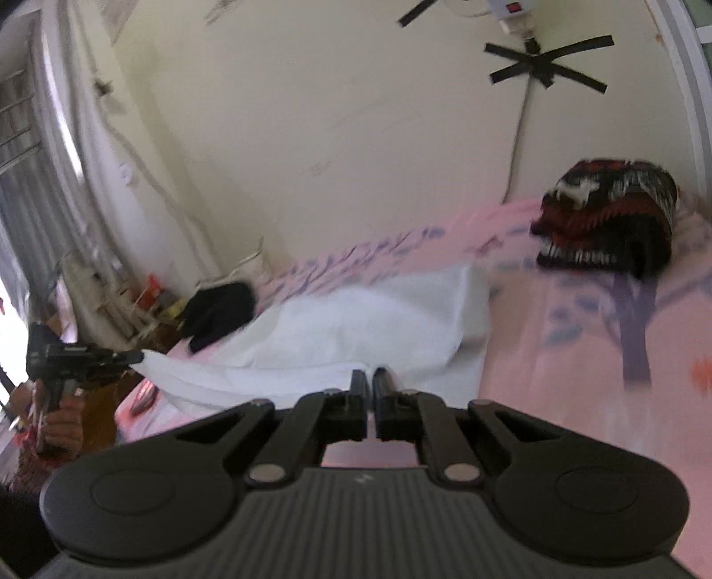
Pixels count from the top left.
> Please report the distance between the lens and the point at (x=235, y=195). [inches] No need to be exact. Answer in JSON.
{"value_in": 33}
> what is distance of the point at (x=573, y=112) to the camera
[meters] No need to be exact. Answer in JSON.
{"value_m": 0.40}
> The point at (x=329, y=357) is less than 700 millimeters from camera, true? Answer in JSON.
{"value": true}
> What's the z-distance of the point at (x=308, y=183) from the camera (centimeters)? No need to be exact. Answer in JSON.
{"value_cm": 73}
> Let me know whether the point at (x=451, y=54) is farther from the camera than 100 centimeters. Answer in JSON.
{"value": false}
